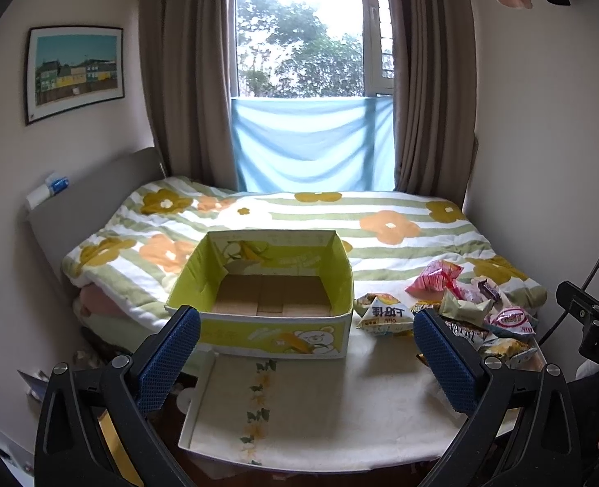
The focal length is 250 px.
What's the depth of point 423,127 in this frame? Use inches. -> Approximately 51.3 inches.
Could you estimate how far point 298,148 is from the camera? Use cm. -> Close to 154.4 centimetres.
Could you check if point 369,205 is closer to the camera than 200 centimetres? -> Yes
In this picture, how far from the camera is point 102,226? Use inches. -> 36.8 inches or so.
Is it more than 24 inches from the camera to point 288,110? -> Yes
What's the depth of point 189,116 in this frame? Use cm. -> Roughly 136.2 centimetres.
